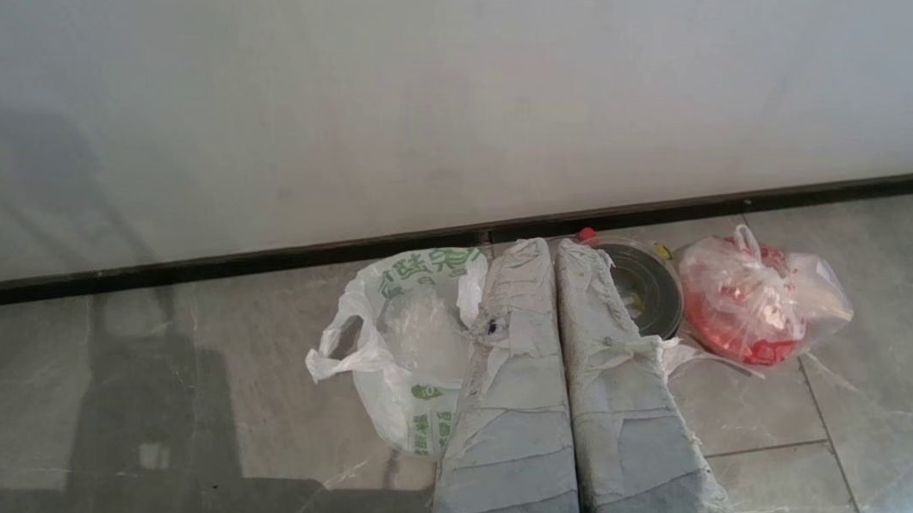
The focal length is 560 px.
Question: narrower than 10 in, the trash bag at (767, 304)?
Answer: Yep

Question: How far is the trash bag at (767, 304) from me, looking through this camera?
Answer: About 27.8 in

